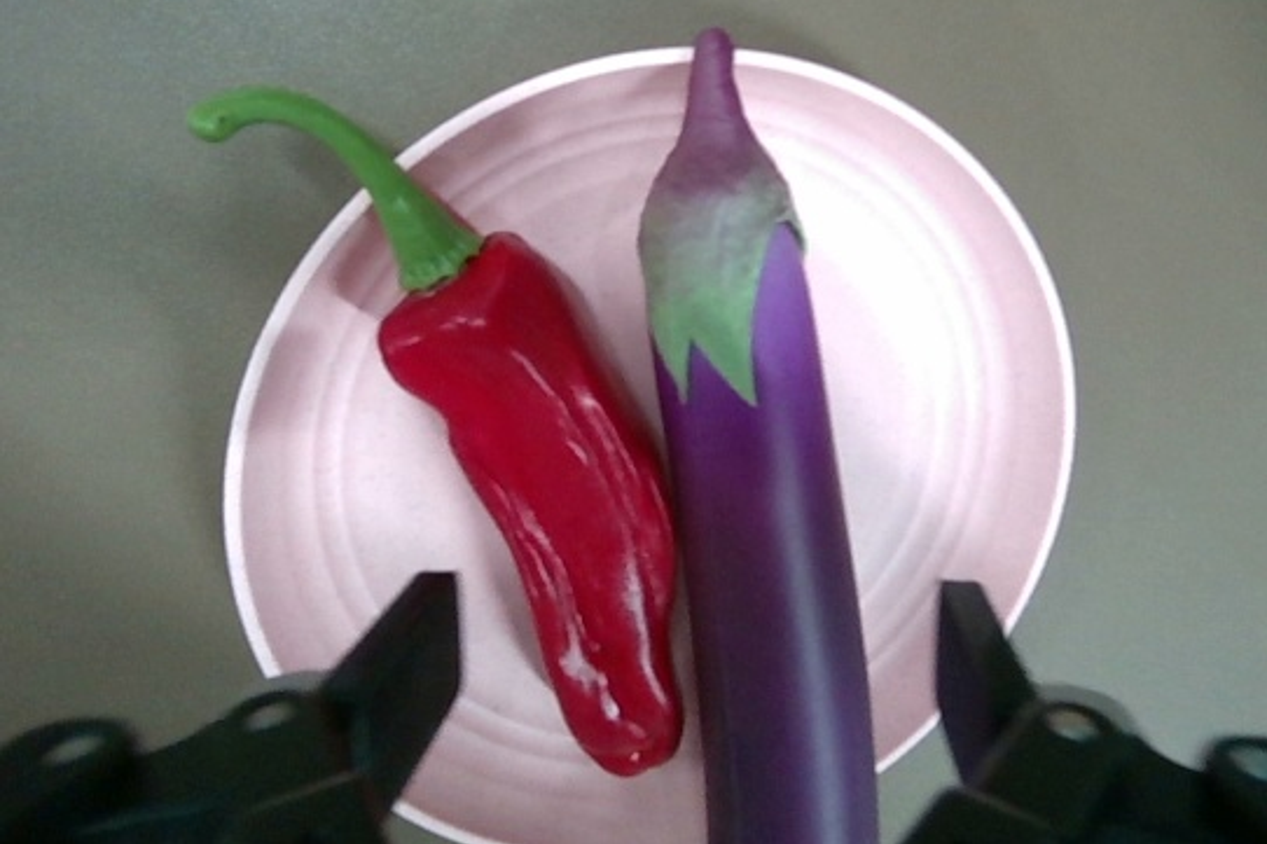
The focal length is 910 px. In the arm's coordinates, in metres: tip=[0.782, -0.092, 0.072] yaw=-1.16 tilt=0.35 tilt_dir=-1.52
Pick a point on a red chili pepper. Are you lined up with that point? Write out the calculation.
Red chili pepper: pixel (550, 473)
Spot straight below the gripper: (652, 549)
Offset right in the picture ≈ -0.020 m
Offset up in the picture ≈ 0.021 m
Picture right, in the arm's axes = (cos(yaw), sin(yaw)) = (cos(-1.16), sin(-1.16)) = (0.399, -0.917)
Picture up, in the arm's axes = (-sin(yaw), cos(yaw)) = (0.917, 0.399)
Move = offset right × picture right + offset up × picture up = -0.020 × (0.399, -0.917) + 0.021 × (0.917, 0.399) = (0.011, 0.027) m
Target = tip + move = (0.782, -0.092) + (0.011, 0.027) = (0.793, -0.065) m
Length of the move = √(0.011² + 0.027²) = 0.029 m
Lined up (within 0.02 m)? 0.029 ≥ 0.02, so no
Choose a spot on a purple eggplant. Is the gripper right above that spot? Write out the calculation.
Purple eggplant: pixel (763, 499)
Spot straight below the gripper: (652, 549)
Offset right in the picture ≈ 0.020 m
Offset up in the picture ≈ 0.015 m
Picture right, in the arm's axes = (cos(yaw), sin(yaw)) = (cos(-1.16), sin(-1.16)) = (0.399, -0.917)
Picture up, in the arm's axes = (-sin(yaw), cos(yaw)) = (0.917, 0.399)
Move = offset right × picture right + offset up × picture up = 0.020 × (0.399, -0.917) + 0.015 × (0.917, 0.399) = (0.022, -0.012) m
Target = tip + move = (0.782, -0.092) + (0.022, -0.012) = (0.804, -0.104) m
Length of the move = √(0.022² + (-0.012)²) = 0.025 m
Lined up (within 0.02 m)? 0.025 ≥ 0.02, so no
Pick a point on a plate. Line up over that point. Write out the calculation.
Plate: pixel (936, 333)
Spot straight below the gripper: (652, 549)
Offset right in the picture ≈ 0.086 m
Offset up in the picture ≈ 0.034 m
Picture right, in the arm's axes = (cos(yaw), sin(yaw)) = (cos(-1.16), sin(-1.16)) = (0.399, -0.917)
Picture up, in the arm's axes = (-sin(yaw), cos(yaw)) = (0.917, 0.399)
Move = offset right × picture right + offset up × picture up = 0.086 × (0.399, -0.917) + 0.034 × (0.917, 0.399) = (0.065, -0.065) m
Target = tip + move = (0.782, -0.092) + (0.065, -0.065) = (0.847, -0.157) m
Length of the move = √(0.065² + (-0.065)²) = 0.092 m
Lined up already (within 0.02 m)? 0.092 ≥ 0.02, so no
